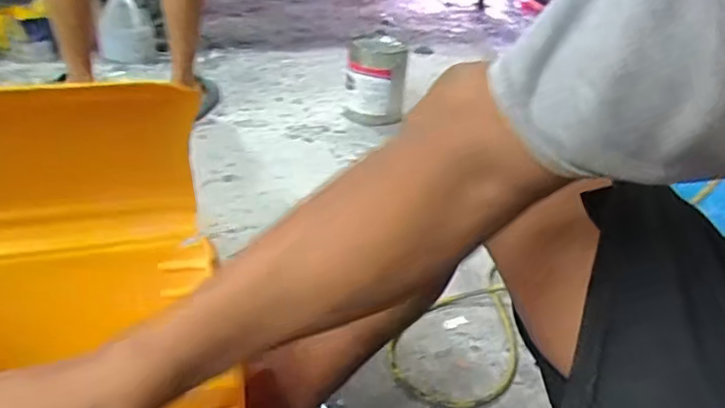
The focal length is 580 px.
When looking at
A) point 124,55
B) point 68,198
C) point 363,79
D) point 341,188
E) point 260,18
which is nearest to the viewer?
point 341,188

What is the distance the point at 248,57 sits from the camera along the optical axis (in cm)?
198.5

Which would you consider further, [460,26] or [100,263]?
[460,26]

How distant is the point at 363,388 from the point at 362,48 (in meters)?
0.971

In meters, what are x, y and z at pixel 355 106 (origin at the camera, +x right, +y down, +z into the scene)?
(-0.019, -0.262, 1.575)

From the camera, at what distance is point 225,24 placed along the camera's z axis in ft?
7.506

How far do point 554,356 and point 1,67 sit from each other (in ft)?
5.745

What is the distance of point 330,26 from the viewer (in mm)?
2311

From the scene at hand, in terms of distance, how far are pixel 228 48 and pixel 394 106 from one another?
29.78 inches

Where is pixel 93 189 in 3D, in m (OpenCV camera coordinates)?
(-0.274, -0.015, 0.593)

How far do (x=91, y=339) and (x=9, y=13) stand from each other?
143.4cm

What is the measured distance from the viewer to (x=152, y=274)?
665 mm

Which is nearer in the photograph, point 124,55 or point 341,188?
point 341,188

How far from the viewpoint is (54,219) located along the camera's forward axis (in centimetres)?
60.3

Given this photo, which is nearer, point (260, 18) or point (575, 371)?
point (575, 371)

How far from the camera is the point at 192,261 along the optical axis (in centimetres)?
66.8

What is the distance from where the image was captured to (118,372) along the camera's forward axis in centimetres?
27.1

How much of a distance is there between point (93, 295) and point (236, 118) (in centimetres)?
92.9

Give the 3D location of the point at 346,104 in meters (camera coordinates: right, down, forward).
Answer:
(-0.043, -0.276, 1.611)

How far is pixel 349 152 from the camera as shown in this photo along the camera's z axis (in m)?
1.405

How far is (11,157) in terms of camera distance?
0.540 meters

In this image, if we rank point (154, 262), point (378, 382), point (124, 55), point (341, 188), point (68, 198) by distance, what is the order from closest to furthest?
point (341, 188) → point (68, 198) → point (154, 262) → point (378, 382) → point (124, 55)

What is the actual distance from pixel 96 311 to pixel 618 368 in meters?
0.551
